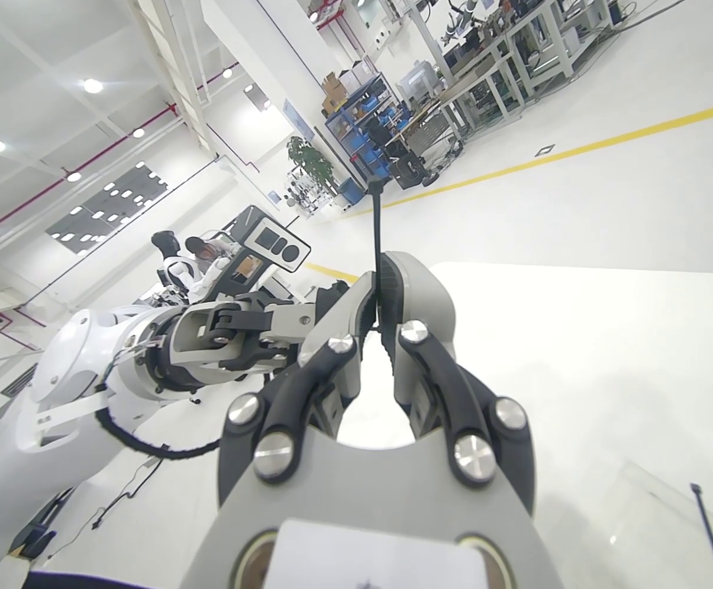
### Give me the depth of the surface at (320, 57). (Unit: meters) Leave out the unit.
4.63

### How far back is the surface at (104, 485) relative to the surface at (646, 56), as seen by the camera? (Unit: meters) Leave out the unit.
1.63

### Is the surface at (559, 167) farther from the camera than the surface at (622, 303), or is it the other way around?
surface at (559, 167)

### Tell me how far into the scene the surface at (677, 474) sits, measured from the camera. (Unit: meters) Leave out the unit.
0.20

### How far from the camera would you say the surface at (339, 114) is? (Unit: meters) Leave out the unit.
4.68

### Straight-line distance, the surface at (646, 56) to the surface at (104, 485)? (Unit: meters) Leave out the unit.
6.77

